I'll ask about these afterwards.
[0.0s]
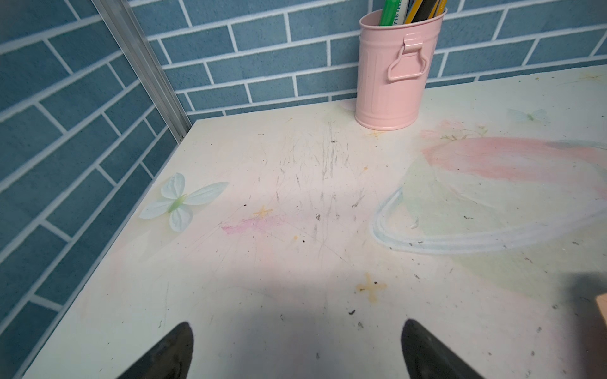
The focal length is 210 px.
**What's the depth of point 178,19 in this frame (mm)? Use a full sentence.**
The camera's distance to point 178,19 comes out to 349 mm.

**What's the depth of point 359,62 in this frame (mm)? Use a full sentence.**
Point 359,62 is at a depth of 290 mm.

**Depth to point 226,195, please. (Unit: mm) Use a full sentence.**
The depth of point 226,195 is 286 mm.

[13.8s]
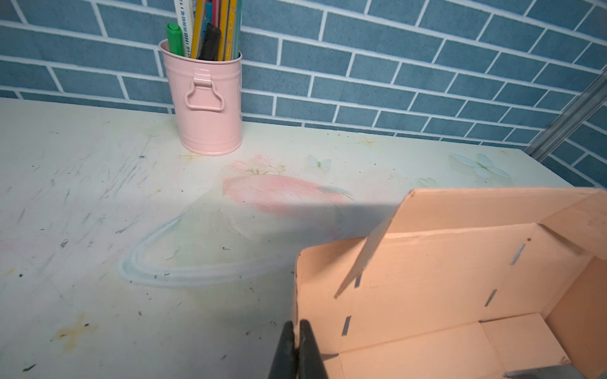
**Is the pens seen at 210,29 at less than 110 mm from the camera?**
No

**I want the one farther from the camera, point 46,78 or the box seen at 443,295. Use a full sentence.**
Given point 46,78 and the box seen at 443,295, the farther one from the lens is point 46,78.

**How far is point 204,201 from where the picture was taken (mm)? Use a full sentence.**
From where the picture was taken, point 204,201 is about 263 mm away.

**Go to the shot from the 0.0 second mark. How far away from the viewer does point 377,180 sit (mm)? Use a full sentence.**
Along the camera's viewing axis, point 377,180 is 258 mm out.

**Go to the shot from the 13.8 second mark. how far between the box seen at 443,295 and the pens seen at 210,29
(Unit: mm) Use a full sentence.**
The box seen at 443,295 and the pens seen at 210,29 sit about 330 mm from each other.

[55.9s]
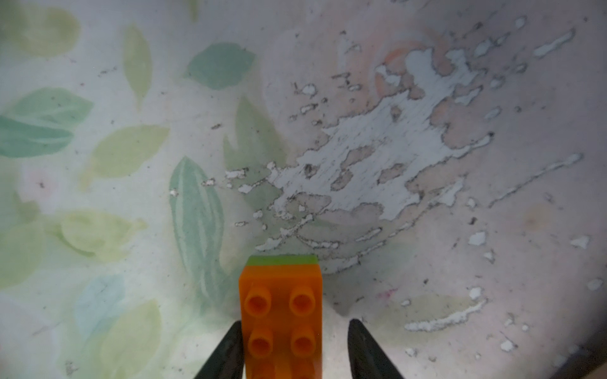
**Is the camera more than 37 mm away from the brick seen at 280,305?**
Yes

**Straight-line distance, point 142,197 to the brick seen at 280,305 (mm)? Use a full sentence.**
The 3D distance between point 142,197 and the brick seen at 280,305 comes to 74 mm.

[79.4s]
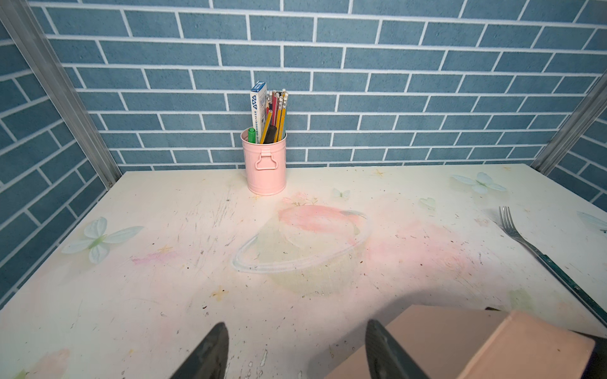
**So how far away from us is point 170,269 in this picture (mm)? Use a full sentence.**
The estimated depth of point 170,269 from the camera is 348 mm.

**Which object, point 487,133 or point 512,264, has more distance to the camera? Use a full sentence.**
Between point 487,133 and point 512,264, the greater distance from the camera belongs to point 487,133.

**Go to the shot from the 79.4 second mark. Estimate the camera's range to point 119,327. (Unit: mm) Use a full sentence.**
The camera depth at point 119,327 is 281 mm.

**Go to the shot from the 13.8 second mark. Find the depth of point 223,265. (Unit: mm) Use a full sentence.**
Point 223,265 sits 212 mm from the camera.

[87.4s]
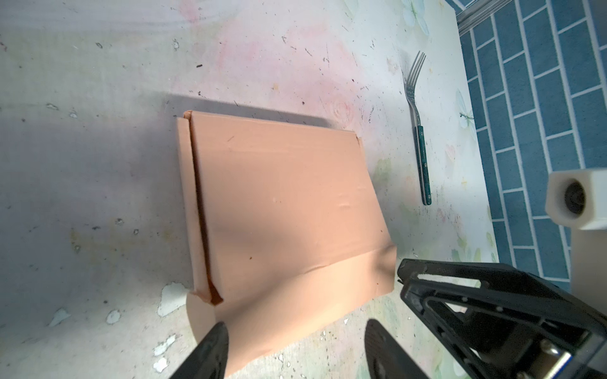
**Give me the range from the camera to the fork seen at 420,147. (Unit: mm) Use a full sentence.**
The camera's distance to the fork seen at 420,147 comes out to 334 mm.

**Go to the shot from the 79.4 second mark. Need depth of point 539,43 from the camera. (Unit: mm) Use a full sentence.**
Along the camera's viewing axis, point 539,43 is 465 mm out.

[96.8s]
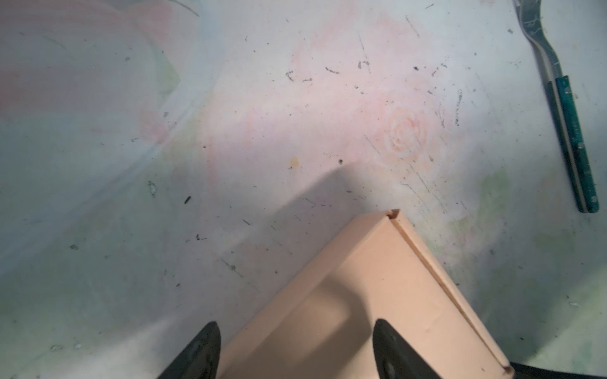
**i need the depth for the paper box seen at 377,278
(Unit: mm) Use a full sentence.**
The paper box seen at 377,278 sits 102 mm from the camera.

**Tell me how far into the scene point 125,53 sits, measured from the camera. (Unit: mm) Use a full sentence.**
Point 125,53 is at a depth of 125 mm.

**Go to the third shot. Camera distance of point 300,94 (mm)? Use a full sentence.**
From the lens, point 300,94 is about 87 mm away.

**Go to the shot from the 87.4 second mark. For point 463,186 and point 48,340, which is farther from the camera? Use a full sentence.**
Comparing how far point 463,186 and point 48,340 are from the camera, the farther is point 463,186.

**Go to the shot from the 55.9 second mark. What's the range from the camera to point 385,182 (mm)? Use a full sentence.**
From the lens, point 385,182 is about 93 mm away.

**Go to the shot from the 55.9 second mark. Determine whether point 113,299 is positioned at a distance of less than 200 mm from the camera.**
Yes

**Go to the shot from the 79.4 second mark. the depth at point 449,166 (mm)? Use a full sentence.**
Measured from the camera, point 449,166 is 614 mm away.

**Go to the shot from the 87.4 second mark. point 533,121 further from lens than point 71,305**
Yes

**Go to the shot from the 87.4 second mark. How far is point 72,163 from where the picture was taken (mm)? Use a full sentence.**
Measured from the camera, point 72,163 is 127 mm away.

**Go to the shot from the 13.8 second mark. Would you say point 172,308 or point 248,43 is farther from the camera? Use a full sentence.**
Measured from the camera, the farther of point 172,308 and point 248,43 is point 248,43.

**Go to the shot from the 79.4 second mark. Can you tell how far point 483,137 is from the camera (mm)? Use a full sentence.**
The camera depth at point 483,137 is 591 mm.

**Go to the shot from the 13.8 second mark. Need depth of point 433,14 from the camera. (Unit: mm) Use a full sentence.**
Point 433,14 is at a depth of 351 mm.

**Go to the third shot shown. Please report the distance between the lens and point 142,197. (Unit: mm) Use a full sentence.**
The distance from the camera to point 142,197 is 94 mm.

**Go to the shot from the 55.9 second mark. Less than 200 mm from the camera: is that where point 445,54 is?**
Yes

